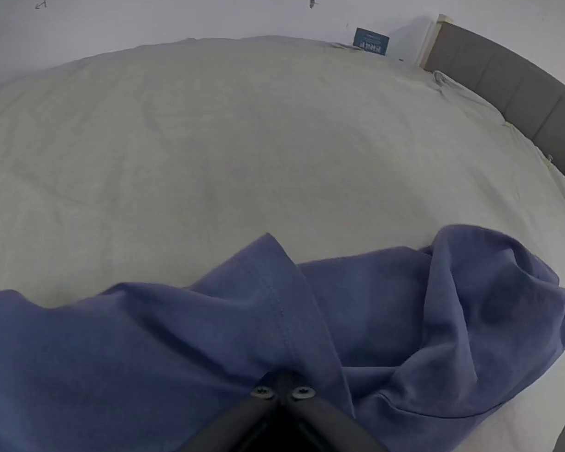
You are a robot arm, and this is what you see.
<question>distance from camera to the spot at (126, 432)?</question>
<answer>Depth: 8.3 cm.</answer>
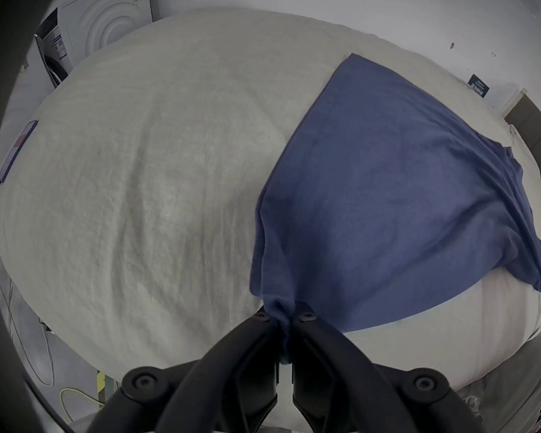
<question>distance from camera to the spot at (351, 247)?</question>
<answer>Depth: 13.7 cm.</answer>
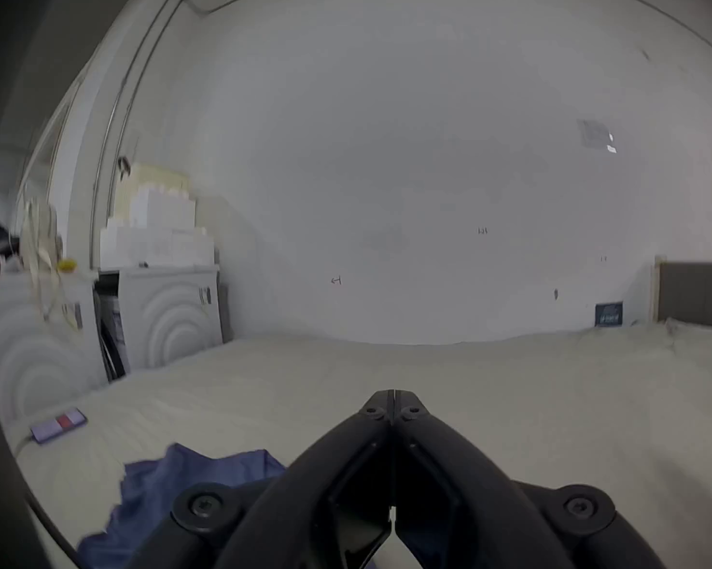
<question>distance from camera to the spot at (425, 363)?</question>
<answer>Depth: 83.7 cm.</answer>
